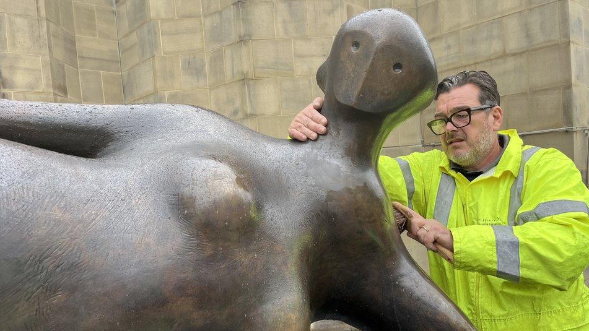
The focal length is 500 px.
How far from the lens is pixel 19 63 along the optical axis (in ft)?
12.4

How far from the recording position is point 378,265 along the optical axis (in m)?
1.26

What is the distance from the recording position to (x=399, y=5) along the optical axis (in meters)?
4.38

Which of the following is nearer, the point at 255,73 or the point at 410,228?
the point at 410,228

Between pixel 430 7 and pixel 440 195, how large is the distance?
286 centimetres

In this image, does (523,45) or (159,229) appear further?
(523,45)

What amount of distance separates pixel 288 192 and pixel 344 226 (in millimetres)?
160

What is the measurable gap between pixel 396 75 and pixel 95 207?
0.72 meters

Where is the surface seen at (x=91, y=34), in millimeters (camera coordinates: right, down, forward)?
(-1809, -1164, 4430)

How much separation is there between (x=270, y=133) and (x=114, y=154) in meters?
2.74

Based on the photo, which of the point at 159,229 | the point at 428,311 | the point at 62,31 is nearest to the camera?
the point at 159,229

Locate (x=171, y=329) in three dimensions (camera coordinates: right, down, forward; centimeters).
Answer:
(-24, 32, 96)

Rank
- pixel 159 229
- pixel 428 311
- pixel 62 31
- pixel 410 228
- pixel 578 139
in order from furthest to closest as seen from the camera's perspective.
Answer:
1. pixel 62 31
2. pixel 578 139
3. pixel 410 228
4. pixel 428 311
5. pixel 159 229

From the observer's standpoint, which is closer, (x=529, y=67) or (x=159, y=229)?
(x=159, y=229)

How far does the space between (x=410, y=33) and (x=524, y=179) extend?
0.88 metres

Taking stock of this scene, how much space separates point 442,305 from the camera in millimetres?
1246

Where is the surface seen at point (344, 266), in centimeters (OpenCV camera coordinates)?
(12, 25, 124)

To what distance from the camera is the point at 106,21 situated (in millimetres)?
4505

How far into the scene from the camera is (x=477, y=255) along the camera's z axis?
5.03 feet

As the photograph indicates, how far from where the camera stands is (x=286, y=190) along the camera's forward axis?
1159 millimetres

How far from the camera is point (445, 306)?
1247mm

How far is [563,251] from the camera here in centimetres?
156

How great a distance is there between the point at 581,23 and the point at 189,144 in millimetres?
3542
